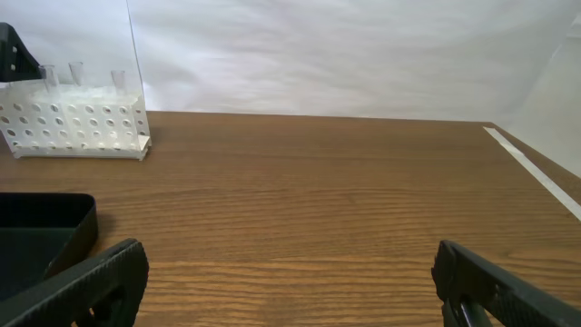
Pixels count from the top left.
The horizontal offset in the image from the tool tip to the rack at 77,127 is 316 mm left.
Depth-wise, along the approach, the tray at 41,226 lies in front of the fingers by 140 mm.
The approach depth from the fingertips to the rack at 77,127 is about 285 mm.
